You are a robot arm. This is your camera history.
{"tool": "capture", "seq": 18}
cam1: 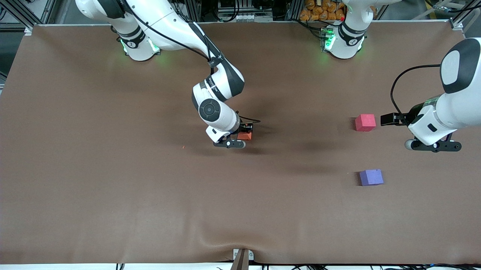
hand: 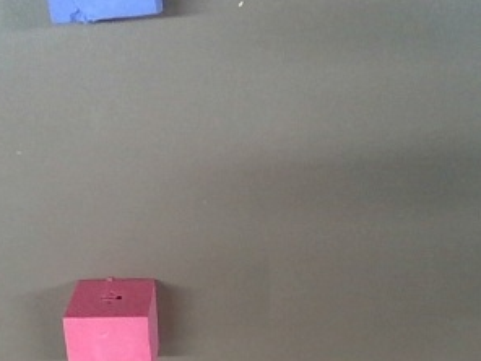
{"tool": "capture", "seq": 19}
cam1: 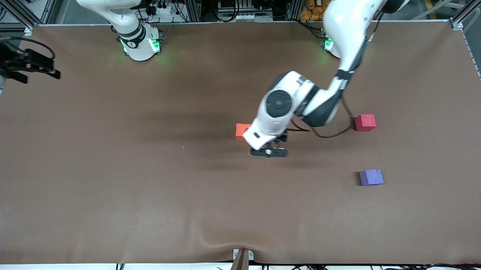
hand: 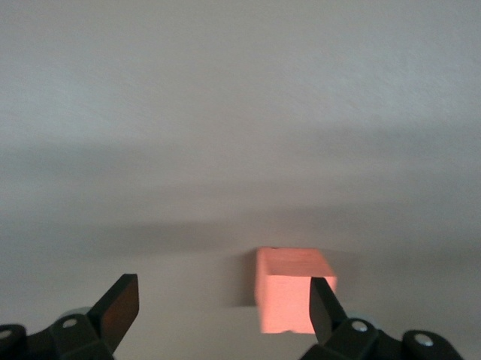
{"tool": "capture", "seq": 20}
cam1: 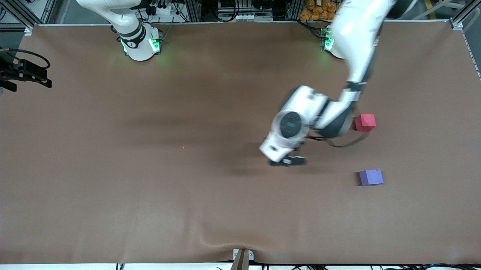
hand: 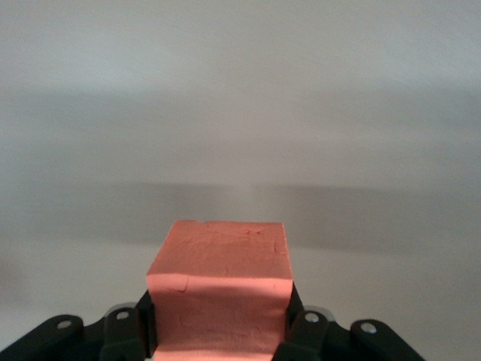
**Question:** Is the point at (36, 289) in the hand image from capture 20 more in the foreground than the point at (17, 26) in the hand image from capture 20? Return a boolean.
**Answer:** false

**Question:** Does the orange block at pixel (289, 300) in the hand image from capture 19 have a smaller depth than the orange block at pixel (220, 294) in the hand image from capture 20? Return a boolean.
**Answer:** false

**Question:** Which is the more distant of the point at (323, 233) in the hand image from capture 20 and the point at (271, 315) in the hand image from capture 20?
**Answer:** the point at (323, 233) in the hand image from capture 20

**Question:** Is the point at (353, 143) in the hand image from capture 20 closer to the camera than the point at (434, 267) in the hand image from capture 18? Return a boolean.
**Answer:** true

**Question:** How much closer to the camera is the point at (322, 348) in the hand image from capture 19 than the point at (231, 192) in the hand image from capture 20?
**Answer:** 192 mm

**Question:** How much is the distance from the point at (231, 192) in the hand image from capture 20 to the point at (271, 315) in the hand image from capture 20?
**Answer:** approx. 162 mm

